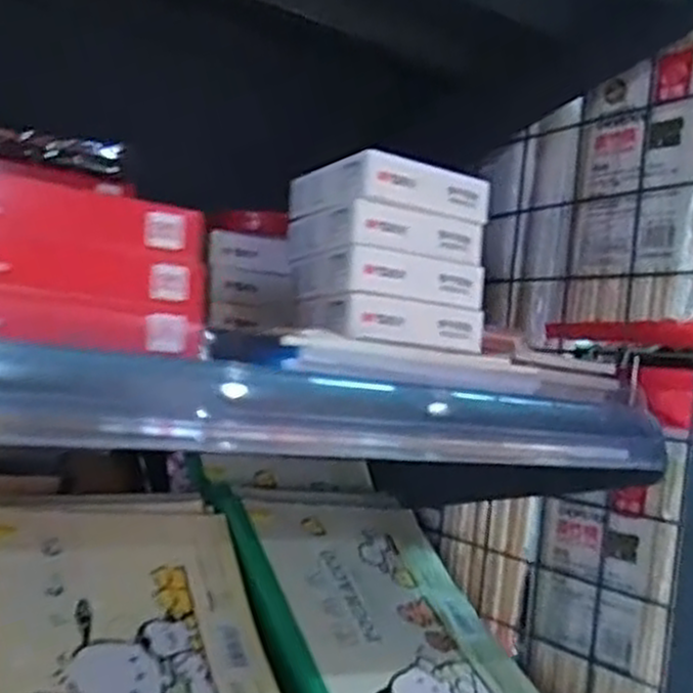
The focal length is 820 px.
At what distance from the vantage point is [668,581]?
537 millimetres

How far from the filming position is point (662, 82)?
585mm

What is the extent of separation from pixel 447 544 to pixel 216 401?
15.43 inches

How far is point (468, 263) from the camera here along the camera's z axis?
1.580 ft

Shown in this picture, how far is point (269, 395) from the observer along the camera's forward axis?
385mm

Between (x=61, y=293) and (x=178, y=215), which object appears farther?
(x=178, y=215)

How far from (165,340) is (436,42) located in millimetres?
411

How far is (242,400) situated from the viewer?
0.377m

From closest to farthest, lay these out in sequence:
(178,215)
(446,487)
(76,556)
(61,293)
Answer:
(61,293) < (178,215) < (76,556) < (446,487)

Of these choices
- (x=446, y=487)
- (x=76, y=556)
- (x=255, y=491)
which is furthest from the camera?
(x=446, y=487)

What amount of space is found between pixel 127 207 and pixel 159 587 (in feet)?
0.917

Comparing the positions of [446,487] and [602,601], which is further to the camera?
[446,487]

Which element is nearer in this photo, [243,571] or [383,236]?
[383,236]

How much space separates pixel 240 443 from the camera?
14.86 inches

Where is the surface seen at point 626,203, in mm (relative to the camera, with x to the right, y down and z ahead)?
(195, -98, 593)

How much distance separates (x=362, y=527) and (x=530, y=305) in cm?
23.2

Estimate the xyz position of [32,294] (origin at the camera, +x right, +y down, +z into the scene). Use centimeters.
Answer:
(-13.0, -2.1, 33.5)

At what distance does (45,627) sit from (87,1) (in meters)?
0.481

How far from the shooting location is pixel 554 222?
694 mm

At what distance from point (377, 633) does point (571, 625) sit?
0.144 metres

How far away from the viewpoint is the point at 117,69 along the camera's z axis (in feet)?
2.271

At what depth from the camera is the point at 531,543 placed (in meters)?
0.636

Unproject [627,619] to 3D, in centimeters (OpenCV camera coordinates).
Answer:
(19.2, 18.7, 55.5)
